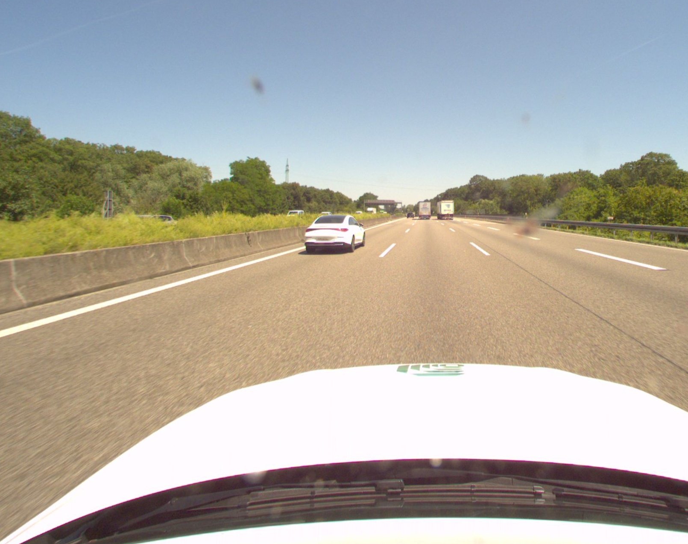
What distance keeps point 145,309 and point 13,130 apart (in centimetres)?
10035

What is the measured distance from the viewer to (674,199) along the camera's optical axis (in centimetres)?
2346

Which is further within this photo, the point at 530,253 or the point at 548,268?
the point at 530,253

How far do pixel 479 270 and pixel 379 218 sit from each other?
52.2 m

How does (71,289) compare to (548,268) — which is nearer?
(71,289)

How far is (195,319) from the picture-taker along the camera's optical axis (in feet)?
22.4

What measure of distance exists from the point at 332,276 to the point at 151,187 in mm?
86324

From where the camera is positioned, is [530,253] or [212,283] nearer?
[212,283]

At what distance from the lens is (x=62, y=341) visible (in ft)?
19.9

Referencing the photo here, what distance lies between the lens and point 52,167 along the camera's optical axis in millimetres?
71081

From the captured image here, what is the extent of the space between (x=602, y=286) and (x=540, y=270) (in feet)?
7.62

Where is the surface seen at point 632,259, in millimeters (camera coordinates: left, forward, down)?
(-8830, 11349, -289)

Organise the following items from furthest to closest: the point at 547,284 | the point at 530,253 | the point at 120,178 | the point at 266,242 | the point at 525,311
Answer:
the point at 120,178 > the point at 266,242 > the point at 530,253 > the point at 547,284 > the point at 525,311

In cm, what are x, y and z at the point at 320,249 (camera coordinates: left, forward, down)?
(62, 1366, -74)

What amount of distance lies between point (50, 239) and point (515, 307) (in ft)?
29.9

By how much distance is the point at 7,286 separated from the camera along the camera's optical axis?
8330mm

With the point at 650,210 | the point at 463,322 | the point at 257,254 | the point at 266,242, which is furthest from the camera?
the point at 650,210

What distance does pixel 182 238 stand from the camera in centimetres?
1348

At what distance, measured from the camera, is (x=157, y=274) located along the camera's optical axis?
11.7m

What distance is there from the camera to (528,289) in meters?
7.55

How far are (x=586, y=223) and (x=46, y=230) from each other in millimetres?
26543

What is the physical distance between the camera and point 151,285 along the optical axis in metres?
10.3

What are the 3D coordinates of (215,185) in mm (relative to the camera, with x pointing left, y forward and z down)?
(21122, 74853, -14861)
